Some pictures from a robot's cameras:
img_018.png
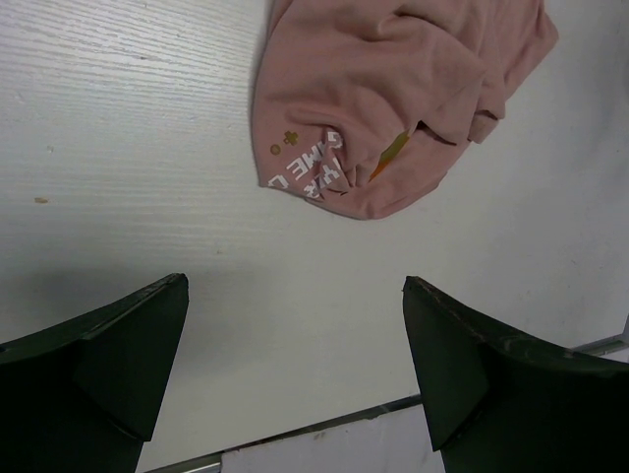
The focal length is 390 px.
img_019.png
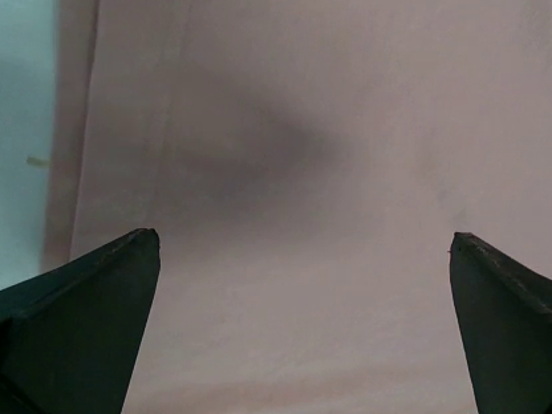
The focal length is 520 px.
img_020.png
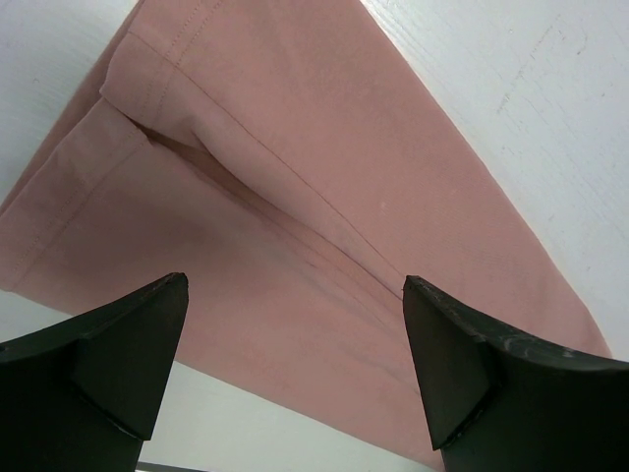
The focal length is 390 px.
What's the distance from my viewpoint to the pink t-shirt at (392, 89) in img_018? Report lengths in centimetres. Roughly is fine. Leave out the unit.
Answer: 26
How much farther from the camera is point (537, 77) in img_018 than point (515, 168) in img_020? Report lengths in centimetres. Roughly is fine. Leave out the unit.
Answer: 12
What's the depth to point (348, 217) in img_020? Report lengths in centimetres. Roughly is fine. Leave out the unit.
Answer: 26
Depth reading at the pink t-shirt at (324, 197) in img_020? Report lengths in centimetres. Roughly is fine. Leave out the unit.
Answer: 25
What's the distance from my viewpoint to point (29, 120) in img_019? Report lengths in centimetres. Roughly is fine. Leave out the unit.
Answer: 17
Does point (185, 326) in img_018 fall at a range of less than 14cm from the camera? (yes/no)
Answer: No.
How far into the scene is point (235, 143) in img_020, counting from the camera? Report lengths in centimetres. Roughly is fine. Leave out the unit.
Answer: 22
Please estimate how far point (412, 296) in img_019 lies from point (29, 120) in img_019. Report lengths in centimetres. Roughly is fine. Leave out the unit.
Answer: 20
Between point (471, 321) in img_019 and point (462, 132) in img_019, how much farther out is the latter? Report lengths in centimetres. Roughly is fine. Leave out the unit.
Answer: 9
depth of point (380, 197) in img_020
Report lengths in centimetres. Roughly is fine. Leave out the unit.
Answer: 26
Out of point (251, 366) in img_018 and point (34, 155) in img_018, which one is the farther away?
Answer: point (251, 366) in img_018
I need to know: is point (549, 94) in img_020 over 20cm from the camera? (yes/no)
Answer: Yes.
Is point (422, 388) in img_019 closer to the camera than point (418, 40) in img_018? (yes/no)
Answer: No.
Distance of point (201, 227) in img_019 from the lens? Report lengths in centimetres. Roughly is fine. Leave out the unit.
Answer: 22
